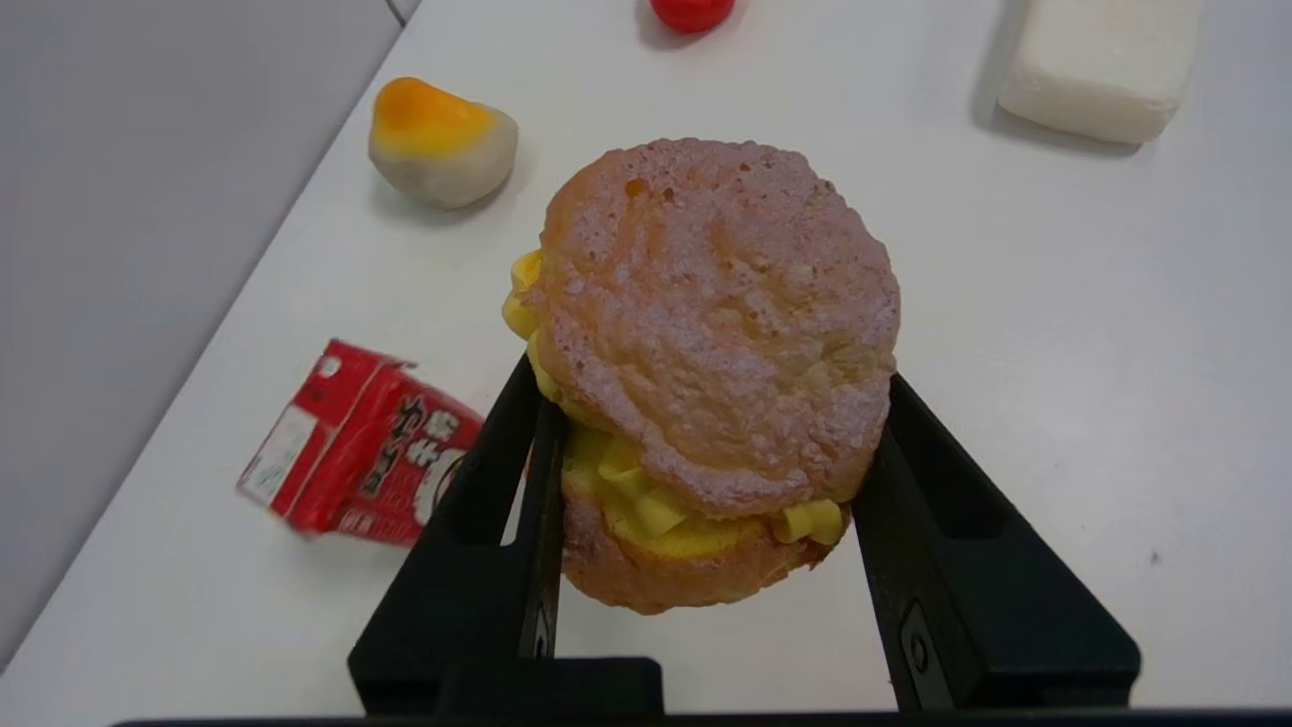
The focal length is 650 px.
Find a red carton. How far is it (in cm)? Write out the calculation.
Position in the image: (351, 468)
Edge pixels: (311, 533), (412, 378)
Size in pixels = √((412 − 311)² + (533 − 378)²) = 185 px
Physical size ≈ 4.8 cm
Depth = focal length × physical size ÷ size in pixels = 650 × 4.8 ÷ 185 = 16.9 cm
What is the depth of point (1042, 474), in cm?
22.1
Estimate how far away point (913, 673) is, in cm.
8.8
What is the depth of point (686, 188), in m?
0.106
